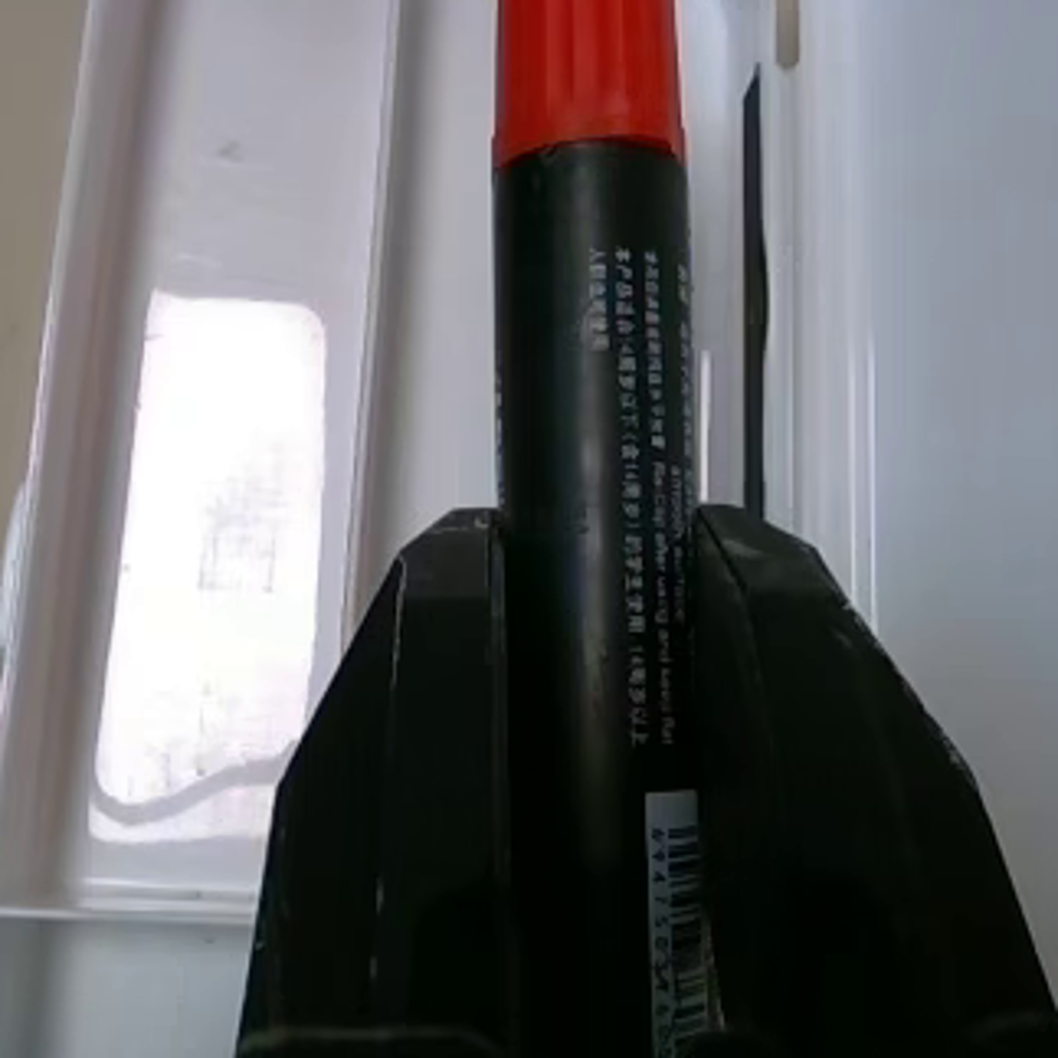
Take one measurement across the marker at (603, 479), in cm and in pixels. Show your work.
Physical span ≈ 1.7 cm
Edges: (503, 483), (696, 477)
Span in pixels = sqrt((696 - 503)^2 + (483 - 477)^2) = 193 px
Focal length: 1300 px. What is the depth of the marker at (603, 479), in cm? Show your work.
Depth = focal length * physical span / span in pixels = 1300 * 1.7 / 193 = 11.5 cm
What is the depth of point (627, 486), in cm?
11.0
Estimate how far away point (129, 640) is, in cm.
15.3
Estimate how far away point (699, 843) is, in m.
0.105
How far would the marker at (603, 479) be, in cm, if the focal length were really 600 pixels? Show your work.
Depth = focal length * physical span / span in pixels = 600 * 1.7 / 193 = 5.3 cm
